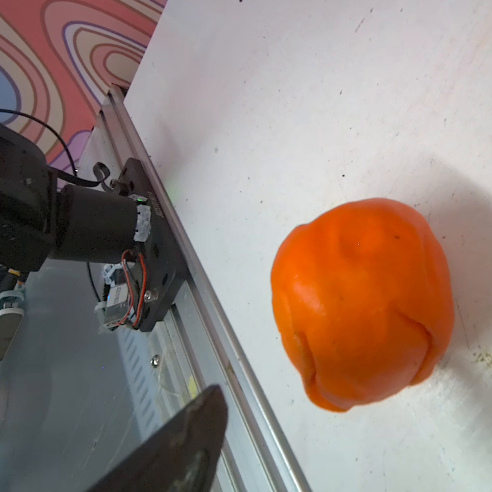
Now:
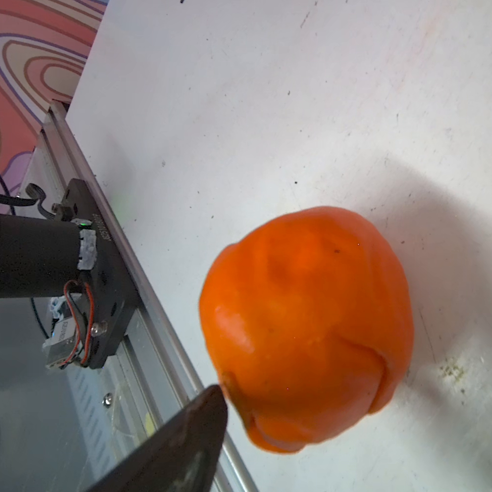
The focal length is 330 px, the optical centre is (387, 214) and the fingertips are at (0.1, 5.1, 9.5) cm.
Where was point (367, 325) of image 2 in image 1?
[420, 304]
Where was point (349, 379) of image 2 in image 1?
[402, 348]
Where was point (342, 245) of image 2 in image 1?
[401, 232]
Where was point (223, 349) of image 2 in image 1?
[298, 311]
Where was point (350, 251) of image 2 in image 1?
[408, 238]
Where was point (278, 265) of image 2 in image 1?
[347, 244]
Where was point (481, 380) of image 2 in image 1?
out of view
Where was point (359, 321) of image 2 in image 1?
[414, 299]
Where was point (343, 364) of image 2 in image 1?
[398, 335]
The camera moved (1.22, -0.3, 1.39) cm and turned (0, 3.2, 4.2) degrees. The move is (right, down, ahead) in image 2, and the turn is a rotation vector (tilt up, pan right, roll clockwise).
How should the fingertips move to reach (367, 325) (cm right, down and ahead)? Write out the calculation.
In image 1: (420, 304)
Lens distortion: small
Corrected for the turn = (420, 304) rotated by (0, -3.2, -4.2) degrees = (408, 302)
Shift in x = 408 - 367 = 41 px
Pixels from centre = 408 - 387 = 21 px
Depth = (focal length · move right - pixels from centre · move ahead) / shift = (330 · 1.22 - 21 · 1.39) / 41 = (402.6 - 29.19) / 41 = 373.41 / 41 = 9.1 cm
Right of the camera ≈ -0.5 cm
Down from the camera ≈ 2.9 cm
Offset = (right, down, depth) - fingertips = (-0.5, 2.9, 9.1) - (0.1, 5.1, 9.5) = (-0.6, -2.2, -0.4) cm
Between the fingers? no
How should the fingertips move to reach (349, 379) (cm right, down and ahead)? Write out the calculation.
In image 1: (402, 348)
Lens distortion: small
Corrected for the turn = (402, 348) rotated by (0, -3.2, -4.2) degrees = (393, 347)
Shift in x = 393 - 349 = 44 px
Pixels from centre = 393 - 387 = 6 px
Depth = (focal length · move right - pixels from centre · move ahead) / shift = (330 · 1.22 - 6 · 1.39) / 44 = (402.6 - 8.34) / 44 = 394.26 / 44 = 9.0 cm
Right of the camera ≈ -1.0 cm
Down from the camera ≈ 4.2 cm
Offset = (right, down, depth) - fingertips = (-1.0, 4.2, 9.0) - (0.1, 5.1, 9.5) = (-1.1, -0.9, -0.5) cm
Between the fingers? maybe
